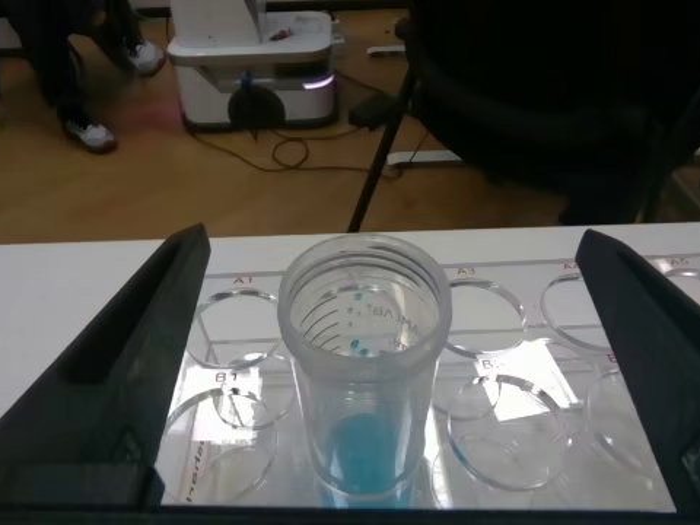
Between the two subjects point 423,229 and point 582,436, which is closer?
point 582,436

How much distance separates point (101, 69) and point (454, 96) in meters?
1.968

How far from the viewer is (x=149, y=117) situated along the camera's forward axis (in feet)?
6.047

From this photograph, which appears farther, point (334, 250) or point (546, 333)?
point (546, 333)

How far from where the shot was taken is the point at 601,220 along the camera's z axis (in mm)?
846

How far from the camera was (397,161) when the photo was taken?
1.601 m

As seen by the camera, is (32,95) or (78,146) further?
(32,95)

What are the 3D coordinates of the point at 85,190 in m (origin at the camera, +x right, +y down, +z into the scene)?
(-0.853, -0.233, 1.510)

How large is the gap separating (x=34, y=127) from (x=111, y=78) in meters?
0.452

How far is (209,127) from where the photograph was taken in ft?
5.707

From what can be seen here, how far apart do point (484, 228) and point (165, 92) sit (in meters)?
1.465

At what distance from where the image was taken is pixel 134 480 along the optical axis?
0.227ft

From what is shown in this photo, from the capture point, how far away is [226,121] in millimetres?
1725

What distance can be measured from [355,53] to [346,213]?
1.233m

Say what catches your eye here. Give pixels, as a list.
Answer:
- blue tube (363, 379)

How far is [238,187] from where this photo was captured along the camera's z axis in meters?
1.505

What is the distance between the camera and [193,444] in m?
0.178

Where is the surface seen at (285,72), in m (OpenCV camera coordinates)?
(-0.226, -0.665, 1.639)
